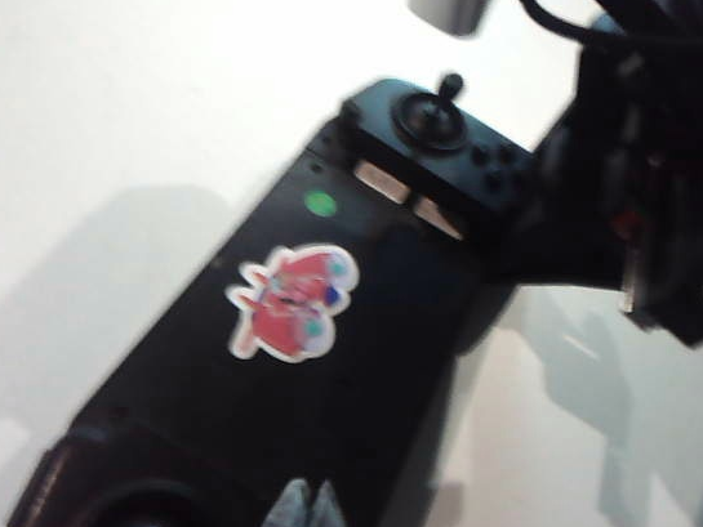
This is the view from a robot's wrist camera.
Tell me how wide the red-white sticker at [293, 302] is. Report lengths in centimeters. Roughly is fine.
3
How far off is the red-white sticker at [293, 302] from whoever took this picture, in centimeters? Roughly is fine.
18
